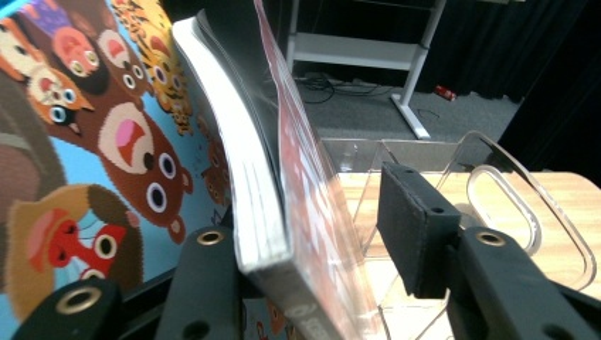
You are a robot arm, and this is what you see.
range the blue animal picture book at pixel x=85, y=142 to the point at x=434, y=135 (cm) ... 191.6
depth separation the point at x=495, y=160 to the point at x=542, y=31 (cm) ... 174.4
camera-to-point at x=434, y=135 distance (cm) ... 179.8
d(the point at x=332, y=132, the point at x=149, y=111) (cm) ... 153.9
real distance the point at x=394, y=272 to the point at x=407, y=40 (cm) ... 183.8
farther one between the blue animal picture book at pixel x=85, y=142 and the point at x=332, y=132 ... point at x=332, y=132
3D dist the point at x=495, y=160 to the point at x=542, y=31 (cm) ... 241.8
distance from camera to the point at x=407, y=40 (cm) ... 183.5
